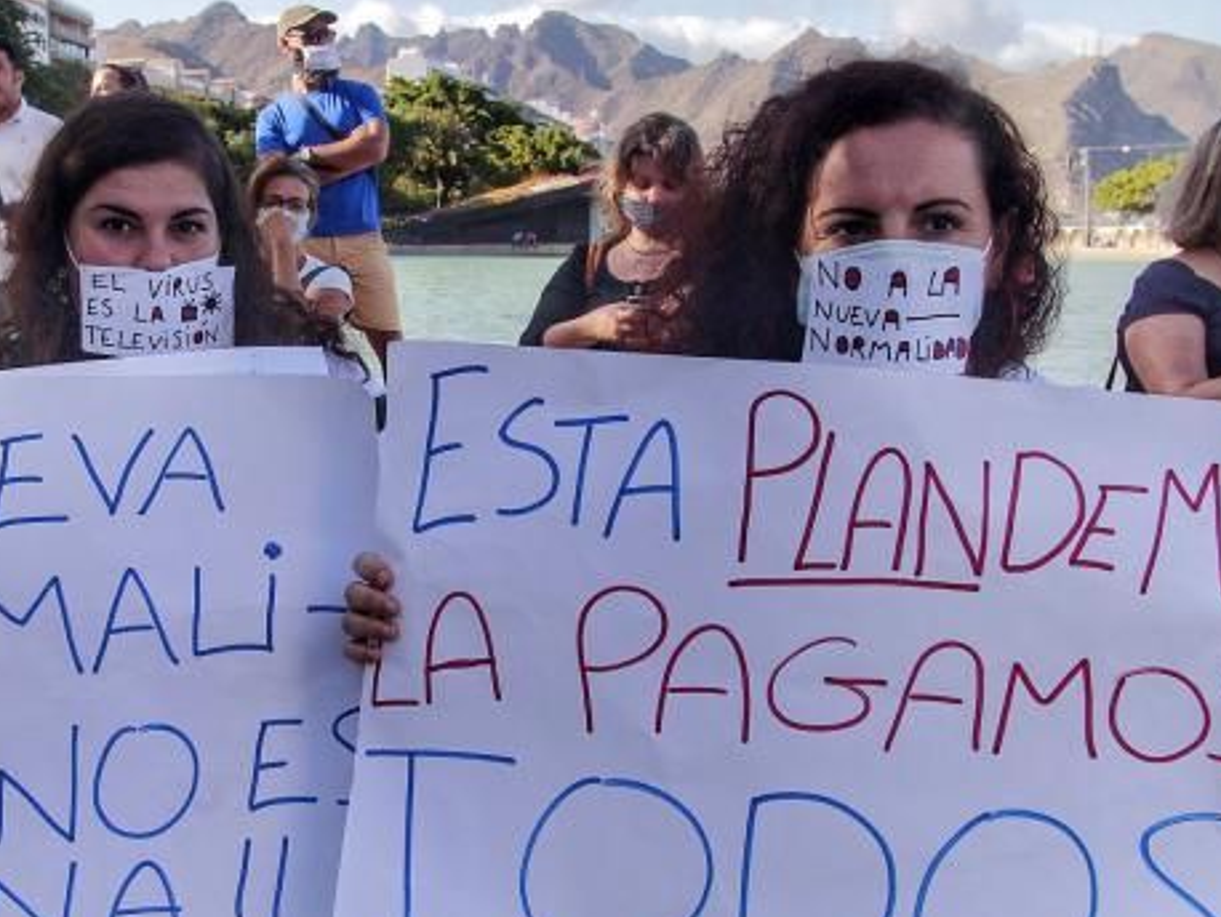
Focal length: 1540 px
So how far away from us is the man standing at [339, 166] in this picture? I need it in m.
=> Roughly 4.36 metres
